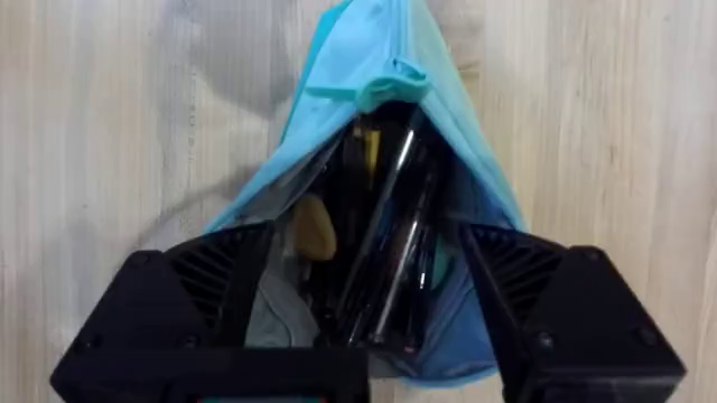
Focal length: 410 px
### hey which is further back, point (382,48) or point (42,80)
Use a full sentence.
Between point (382,48) and point (42,80), the one lying at greater depth is point (42,80).

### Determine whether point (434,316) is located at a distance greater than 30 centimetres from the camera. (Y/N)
N.

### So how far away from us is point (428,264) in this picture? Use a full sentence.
The distance from the camera to point (428,264) is 23.8 centimetres.

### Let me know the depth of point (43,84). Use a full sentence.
Point (43,84) appears at a camera distance of 24.9 centimetres.

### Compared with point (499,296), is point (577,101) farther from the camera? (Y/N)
Y.

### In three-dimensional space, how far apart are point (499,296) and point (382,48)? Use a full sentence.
From point (499,296) to point (382,48) it is 14.0 centimetres.

